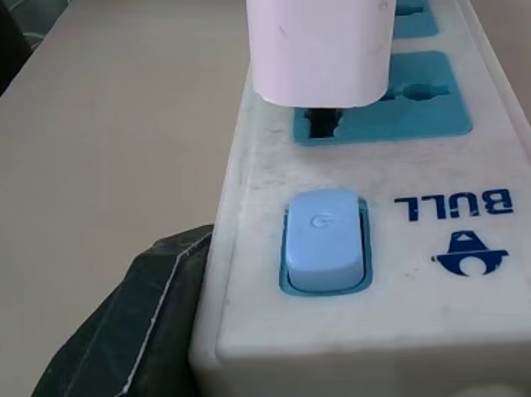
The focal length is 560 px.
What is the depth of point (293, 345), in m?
0.07
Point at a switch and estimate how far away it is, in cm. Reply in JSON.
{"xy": [322, 249], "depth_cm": 7.6}
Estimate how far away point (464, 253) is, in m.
0.08
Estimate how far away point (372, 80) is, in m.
0.09
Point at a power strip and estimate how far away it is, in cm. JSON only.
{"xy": [484, 316], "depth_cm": 6.9}
